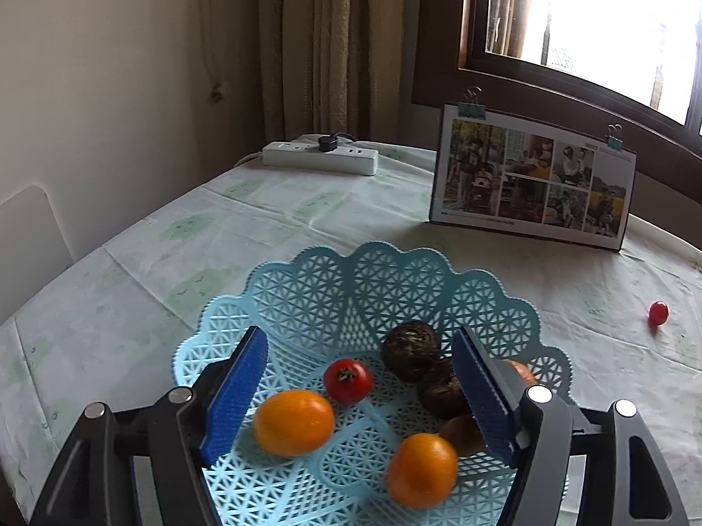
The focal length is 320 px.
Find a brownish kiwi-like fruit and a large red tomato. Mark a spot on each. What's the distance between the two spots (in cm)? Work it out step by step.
Brownish kiwi-like fruit: at (411, 349), depth ~ 19.2 cm
Large red tomato: at (347, 381), depth ~ 17.1 cm
Difference in the image plane ~ 4.1 cm
Depth difference = 19.2 - 17.1 = 2.1 cm
Distance = sqrt(difference in the image plane**2 + depth difference**2) = sqrt(4.1**2 + 2.1**2) = 4.6 cm
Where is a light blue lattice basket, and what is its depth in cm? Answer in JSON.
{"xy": [315, 517], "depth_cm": 11.5}
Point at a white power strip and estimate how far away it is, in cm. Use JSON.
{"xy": [281, 154], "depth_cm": 49.0}
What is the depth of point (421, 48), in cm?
69.9
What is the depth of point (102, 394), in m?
0.159
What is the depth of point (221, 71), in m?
0.659
